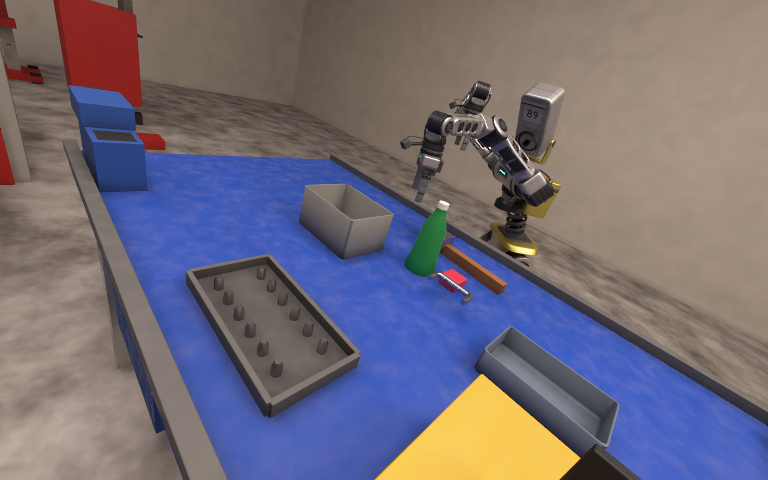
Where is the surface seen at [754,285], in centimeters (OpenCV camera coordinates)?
(391.2, 48.0, 330.7)

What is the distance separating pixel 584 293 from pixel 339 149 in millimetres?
4351

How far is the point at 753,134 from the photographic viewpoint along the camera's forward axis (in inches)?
124.25

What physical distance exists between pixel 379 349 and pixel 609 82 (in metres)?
4.81

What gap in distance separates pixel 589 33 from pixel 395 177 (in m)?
3.08

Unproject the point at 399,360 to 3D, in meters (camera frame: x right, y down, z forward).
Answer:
(0.029, 0.223, 0.580)

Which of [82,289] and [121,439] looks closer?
[121,439]

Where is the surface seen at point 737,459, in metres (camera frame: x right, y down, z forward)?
(0.673, 0.418, 0.596)

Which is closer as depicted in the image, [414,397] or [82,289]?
[414,397]

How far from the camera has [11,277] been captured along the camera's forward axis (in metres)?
1.52

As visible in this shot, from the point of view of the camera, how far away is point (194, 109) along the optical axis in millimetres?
5297

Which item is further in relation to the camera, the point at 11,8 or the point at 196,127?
the point at 11,8

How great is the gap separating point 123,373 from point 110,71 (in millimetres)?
3823

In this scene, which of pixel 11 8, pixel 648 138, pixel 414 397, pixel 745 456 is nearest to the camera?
pixel 414 397

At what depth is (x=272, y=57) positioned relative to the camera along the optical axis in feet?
24.95

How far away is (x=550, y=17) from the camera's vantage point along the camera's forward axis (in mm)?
4183

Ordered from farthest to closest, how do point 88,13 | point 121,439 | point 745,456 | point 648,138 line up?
point 648,138, point 88,13, point 121,439, point 745,456

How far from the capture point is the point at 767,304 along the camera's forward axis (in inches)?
128.54

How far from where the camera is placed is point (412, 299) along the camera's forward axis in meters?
0.76

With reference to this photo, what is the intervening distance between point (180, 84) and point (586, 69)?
7.47 m

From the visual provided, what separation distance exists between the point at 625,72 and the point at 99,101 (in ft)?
16.25

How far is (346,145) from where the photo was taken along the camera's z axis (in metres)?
6.10

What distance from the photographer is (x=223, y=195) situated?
95.7 cm
